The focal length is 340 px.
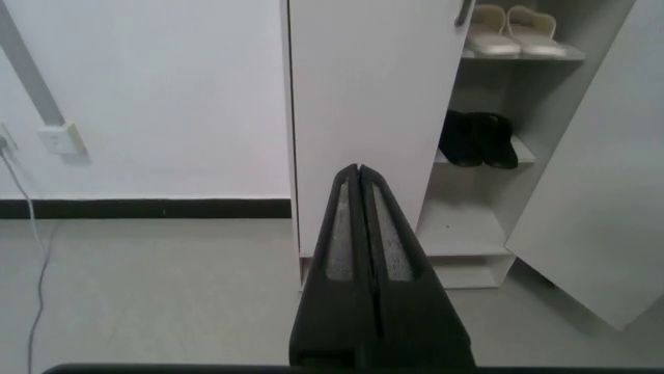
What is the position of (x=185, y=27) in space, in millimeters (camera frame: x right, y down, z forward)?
(-286, -323, 667)

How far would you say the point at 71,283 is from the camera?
0.82 m

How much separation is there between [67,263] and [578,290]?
3.807ft

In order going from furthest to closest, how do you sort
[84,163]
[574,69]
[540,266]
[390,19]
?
1. [84,163]
2. [540,266]
3. [574,69]
4. [390,19]

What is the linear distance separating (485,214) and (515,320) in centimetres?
24.9

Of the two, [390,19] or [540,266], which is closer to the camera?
[390,19]

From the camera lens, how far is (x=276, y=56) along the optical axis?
0.70 m

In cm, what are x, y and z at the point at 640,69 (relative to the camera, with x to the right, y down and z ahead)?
(42.3, -16.6, 45.8)

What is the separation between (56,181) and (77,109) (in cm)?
24.5

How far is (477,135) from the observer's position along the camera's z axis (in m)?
0.68

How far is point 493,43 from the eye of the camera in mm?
502

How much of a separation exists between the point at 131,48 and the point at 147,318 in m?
0.58

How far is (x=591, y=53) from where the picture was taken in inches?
20.42

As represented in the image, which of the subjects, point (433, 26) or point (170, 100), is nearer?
point (433, 26)

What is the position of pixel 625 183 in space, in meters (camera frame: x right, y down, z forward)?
(0.453, -0.012, 0.515)

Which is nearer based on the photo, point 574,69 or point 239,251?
point 574,69

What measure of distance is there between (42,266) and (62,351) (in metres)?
0.27

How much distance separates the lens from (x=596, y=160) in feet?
1.76

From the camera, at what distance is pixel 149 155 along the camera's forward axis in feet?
2.76

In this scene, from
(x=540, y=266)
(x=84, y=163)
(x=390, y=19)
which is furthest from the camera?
(x=84, y=163)

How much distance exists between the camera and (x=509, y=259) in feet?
2.47

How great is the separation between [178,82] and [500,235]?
0.80m

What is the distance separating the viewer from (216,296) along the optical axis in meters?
0.79
